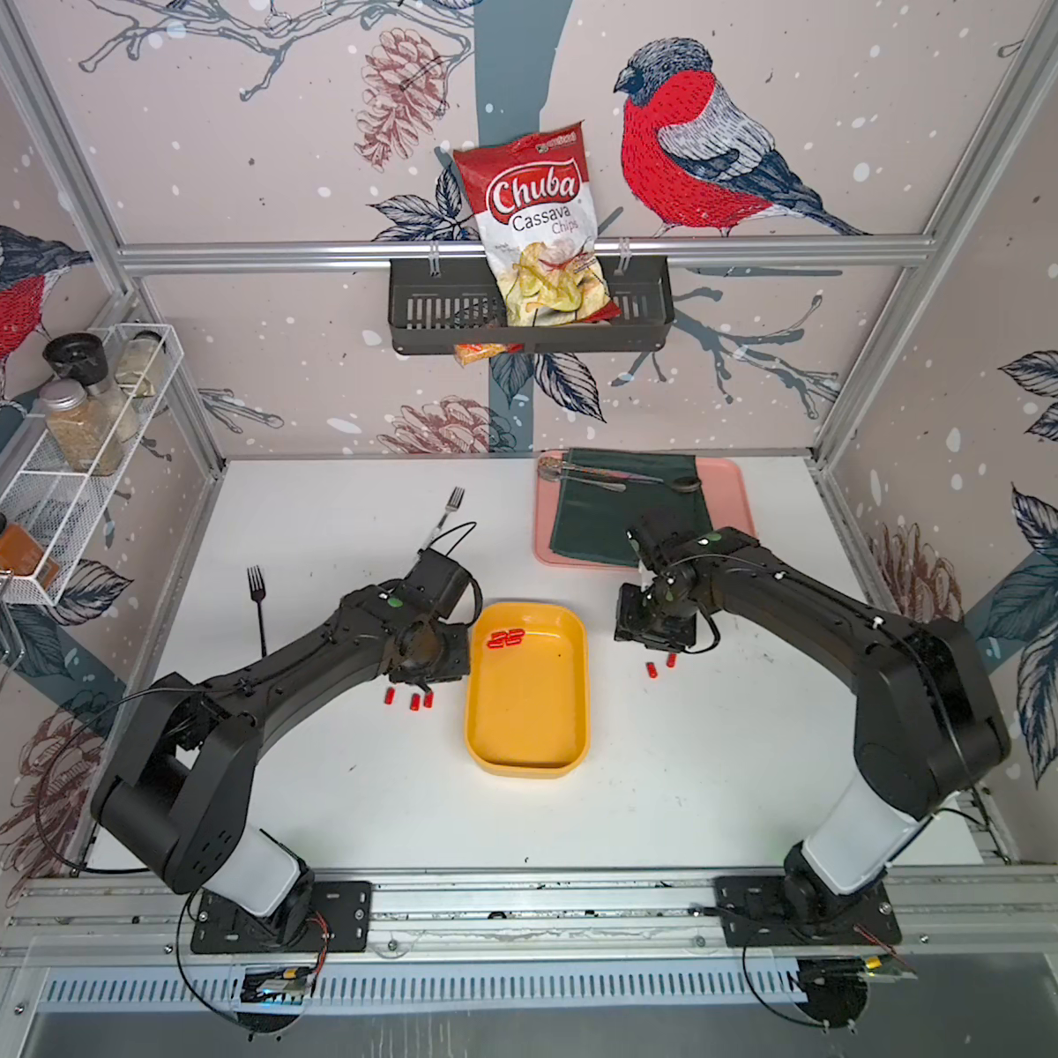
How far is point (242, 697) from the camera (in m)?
0.481
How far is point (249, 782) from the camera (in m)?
0.453
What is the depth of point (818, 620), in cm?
54.0
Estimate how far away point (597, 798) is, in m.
0.842
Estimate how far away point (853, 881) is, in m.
0.615
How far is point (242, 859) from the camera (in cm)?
54.6
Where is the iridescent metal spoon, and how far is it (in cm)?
(555, 471), 120.2 cm
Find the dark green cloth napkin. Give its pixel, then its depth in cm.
(609, 526), 111.9 cm
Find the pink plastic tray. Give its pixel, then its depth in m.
(726, 484), 1.179 m
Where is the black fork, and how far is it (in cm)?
(255, 575), 105.1 cm
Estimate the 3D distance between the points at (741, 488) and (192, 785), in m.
1.016
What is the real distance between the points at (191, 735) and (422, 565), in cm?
29.2
